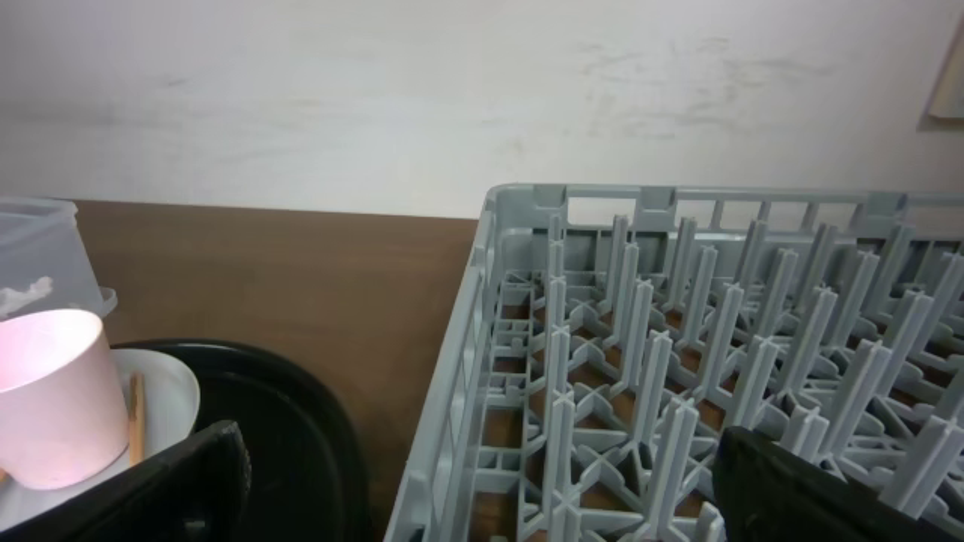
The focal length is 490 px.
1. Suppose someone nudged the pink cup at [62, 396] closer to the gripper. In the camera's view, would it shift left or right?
right
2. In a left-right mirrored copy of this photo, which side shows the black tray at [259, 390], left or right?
right
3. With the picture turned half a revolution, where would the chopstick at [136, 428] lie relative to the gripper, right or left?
right
